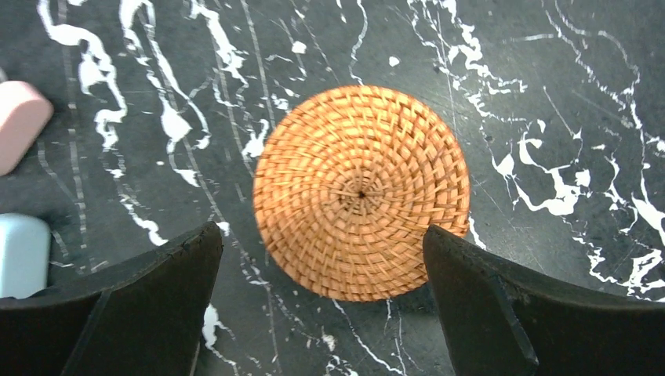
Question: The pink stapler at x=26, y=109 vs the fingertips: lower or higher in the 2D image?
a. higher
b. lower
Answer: a

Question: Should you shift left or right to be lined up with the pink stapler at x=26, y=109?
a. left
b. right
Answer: a

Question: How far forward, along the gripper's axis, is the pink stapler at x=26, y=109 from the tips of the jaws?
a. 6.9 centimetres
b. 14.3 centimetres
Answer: a

